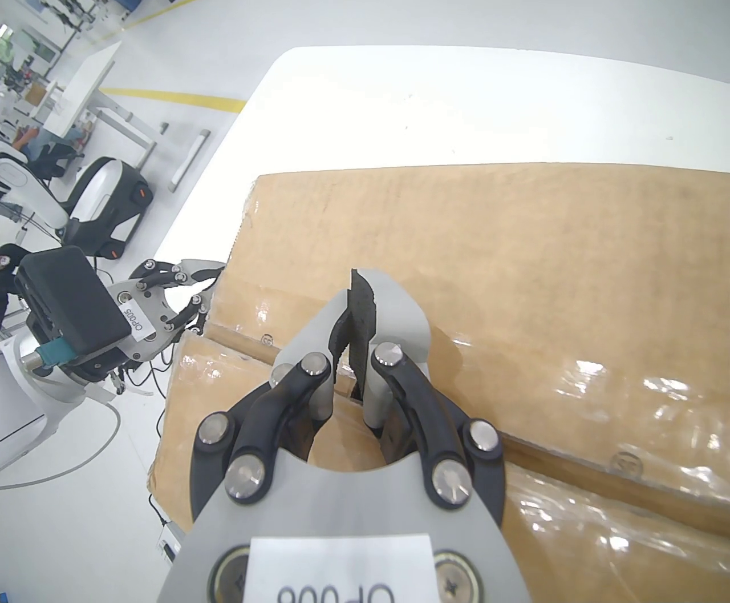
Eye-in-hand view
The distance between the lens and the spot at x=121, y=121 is 1.86 meters.
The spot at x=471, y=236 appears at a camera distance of 0.13 meters.
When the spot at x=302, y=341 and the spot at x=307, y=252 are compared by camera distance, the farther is the spot at x=307, y=252.
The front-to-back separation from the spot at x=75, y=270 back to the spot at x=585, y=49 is 0.70 meters.
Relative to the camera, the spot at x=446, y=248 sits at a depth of 0.14 meters.
